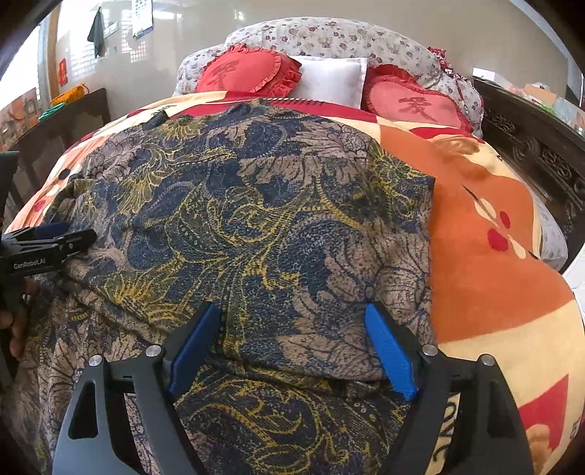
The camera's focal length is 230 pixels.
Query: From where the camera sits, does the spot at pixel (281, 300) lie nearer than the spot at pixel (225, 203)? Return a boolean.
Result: true
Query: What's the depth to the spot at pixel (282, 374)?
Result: I'd estimate 9.2 centimetres.
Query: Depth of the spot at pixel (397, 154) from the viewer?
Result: 19.8 centimetres.
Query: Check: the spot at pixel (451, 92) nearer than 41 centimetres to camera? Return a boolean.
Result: false
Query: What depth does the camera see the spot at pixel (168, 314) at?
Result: Depth: 10.6 centimetres.
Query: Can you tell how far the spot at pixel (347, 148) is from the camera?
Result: About 17.9 centimetres.
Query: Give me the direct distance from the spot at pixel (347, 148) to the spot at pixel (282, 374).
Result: That's roughly 17.7 centimetres.
